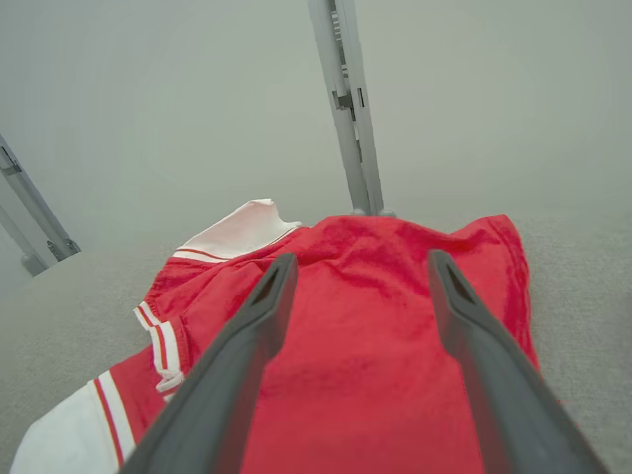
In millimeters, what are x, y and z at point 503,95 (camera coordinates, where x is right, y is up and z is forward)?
(334, 253, 543)

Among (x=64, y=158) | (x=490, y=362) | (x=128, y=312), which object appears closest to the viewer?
(x=490, y=362)

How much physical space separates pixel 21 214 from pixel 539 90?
1.392 metres

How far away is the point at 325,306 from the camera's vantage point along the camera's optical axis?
28.1 centimetres

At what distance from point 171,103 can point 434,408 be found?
817mm

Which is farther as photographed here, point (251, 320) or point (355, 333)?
point (355, 333)

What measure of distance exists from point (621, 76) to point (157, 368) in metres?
0.746

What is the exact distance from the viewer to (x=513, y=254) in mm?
263

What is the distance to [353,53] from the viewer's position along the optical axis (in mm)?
591

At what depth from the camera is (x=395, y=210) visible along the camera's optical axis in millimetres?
724

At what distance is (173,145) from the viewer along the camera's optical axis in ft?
2.722

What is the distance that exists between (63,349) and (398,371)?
1.121 feet

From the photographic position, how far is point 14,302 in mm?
498

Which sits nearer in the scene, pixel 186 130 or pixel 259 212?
pixel 259 212

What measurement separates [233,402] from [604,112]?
72.1cm

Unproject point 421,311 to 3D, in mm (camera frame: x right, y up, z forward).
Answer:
(84, -59, 251)

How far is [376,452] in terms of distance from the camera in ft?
0.572

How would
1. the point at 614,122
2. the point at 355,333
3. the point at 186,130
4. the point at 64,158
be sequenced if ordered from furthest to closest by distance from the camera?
the point at 64,158 → the point at 186,130 → the point at 614,122 → the point at 355,333

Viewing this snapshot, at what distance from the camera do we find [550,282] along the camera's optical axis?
256 mm

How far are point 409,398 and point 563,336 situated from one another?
124 mm

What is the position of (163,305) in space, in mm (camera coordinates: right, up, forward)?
(-153, -69, 345)

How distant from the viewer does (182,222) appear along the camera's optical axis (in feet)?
3.139
